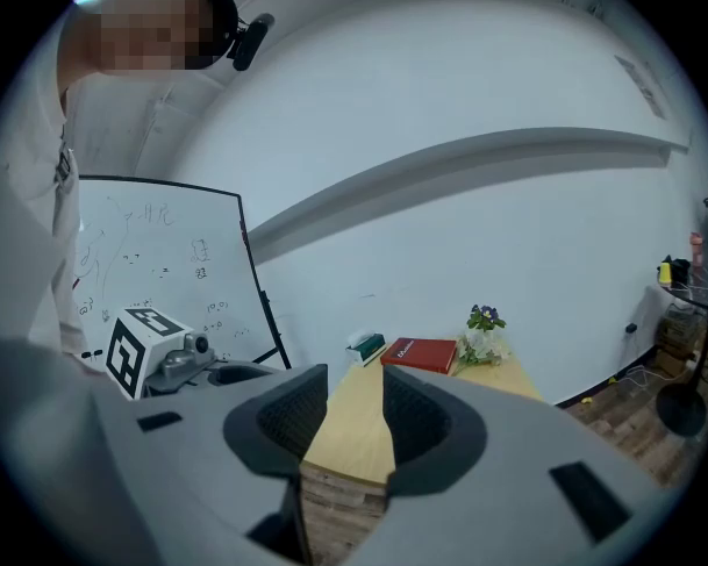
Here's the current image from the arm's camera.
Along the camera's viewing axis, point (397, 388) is 3.5 inches out.
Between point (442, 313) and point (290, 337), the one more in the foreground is point (442, 313).
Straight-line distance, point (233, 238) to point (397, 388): 37.8 inches.
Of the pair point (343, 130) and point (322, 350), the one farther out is point (322, 350).
